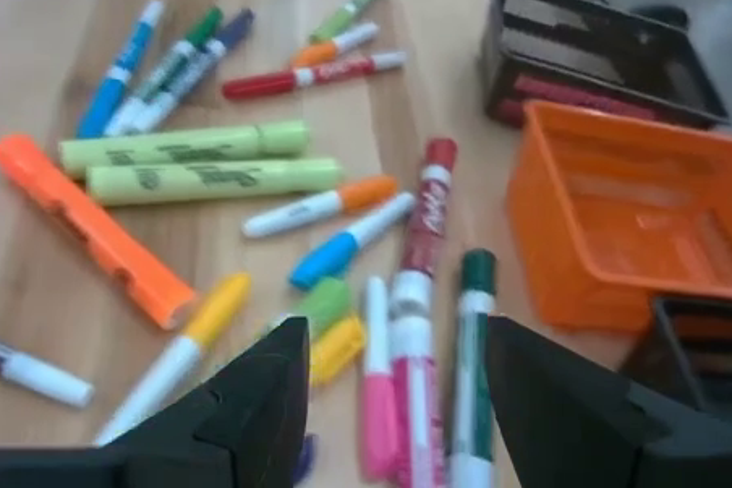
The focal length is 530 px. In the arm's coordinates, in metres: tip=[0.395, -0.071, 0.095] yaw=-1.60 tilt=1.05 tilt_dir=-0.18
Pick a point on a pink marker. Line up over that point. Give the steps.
Pink marker: at (379, 451)
Going straight down, the gripper lands at: (299, 472)
Gap right in the image ~ 0.027 m
Gap up in the image ~ 0.006 m
Image right, in the arm's axes = (cos(yaw), sin(yaw)) = (cos(-1.60), sin(-1.60)) = (-0.029, -1.000)
Image up, in the arm's axes = (-sin(yaw), cos(yaw)) = (1.000, -0.029)
Move = gap right * image right + gap up * image up = 0.027 * (-0.029, -1.000) + 0.006 * (1.000, -0.029) = (0.005, -0.027) m
Target = tip + move = (0.395, -0.071) + (0.005, -0.027) = (0.400, -0.098) m
Distance to move = sqrt(0.005**2 + (-0.027)**2) = 0.027 m
Lined up already (within 0.02 m)? 0.027 >= 0.02, so no
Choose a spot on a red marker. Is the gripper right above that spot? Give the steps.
Red marker: at (271, 85)
Going straight down, the gripper lands at: (299, 472)
Gap right in the image ~ -0.031 m
Gap up in the image ~ 0.212 m
Image right, in the arm's axes = (cos(yaw), sin(yaw)) = (cos(-1.60), sin(-1.60)) = (-0.029, -1.000)
Image up, in the arm's axes = (-sin(yaw), cos(yaw)) = (1.000, -0.029)
Move = gap right * image right + gap up * image up = -0.031 * (-0.029, -1.000) + 0.212 * (1.000, -0.029) = (0.213, 0.025) m
Target = tip + move = (0.395, -0.071) + (0.213, 0.025) = (0.608, -0.046) m
Distance to move = sqrt(0.213**2 + 0.025**2) = 0.214 m
Lined up (within 0.02 m)? 0.214 >= 0.02, so no
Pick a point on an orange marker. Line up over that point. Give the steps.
Orange marker: at (156, 289)
Going straight down, the gripper lands at: (299, 472)
Gap right in the image ~ -0.064 m
Gap up in the image ~ 0.060 m
Image right, in the arm's axes = (cos(yaw), sin(yaw)) = (cos(-1.60), sin(-1.60)) = (-0.029, -1.000)
Image up, in the arm's axes = (-sin(yaw), cos(yaw)) = (1.000, -0.029)
Move = gap right * image right + gap up * image up = -0.064 * (-0.029, -1.000) + 0.060 * (1.000, -0.029) = (0.062, 0.062) m
Target = tip + move = (0.395, -0.071) + (0.062, 0.062) = (0.457, -0.009) m
Distance to move = sqrt(0.062**2 + 0.062**2) = 0.088 m
Lined up already (within 0.02 m)? 0.088 >= 0.02, so no
